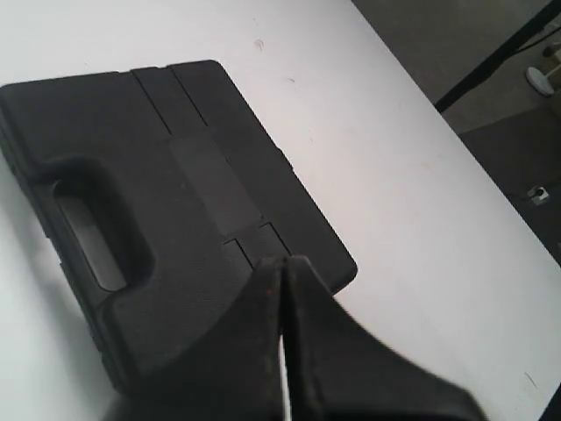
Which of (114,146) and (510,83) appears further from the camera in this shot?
(510,83)

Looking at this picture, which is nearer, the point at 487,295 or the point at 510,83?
the point at 487,295

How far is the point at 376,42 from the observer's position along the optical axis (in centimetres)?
72.9

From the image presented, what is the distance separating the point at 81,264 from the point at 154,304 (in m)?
0.058

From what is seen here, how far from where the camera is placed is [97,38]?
0.483 meters

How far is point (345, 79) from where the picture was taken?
63.5cm

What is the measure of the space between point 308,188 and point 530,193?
227.2cm

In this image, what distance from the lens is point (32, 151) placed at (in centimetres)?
31.0

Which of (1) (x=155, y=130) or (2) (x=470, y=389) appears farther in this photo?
(2) (x=470, y=389)

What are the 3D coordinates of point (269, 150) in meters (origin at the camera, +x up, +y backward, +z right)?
(0.039, -0.414, -0.009)

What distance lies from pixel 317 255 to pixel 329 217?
11.3 cm

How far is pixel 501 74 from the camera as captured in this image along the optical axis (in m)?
2.933

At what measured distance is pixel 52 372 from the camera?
298 millimetres

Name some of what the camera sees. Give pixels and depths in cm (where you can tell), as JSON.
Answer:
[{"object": "stand", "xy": [490, 70]}, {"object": "case", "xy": [175, 201], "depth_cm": 34.1}]

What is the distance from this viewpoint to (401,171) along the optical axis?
585mm

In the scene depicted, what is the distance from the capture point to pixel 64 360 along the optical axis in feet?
1.000

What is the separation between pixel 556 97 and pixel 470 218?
304.0 centimetres

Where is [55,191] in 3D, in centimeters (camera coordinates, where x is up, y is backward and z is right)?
(0.0, -32.0, -16.4)
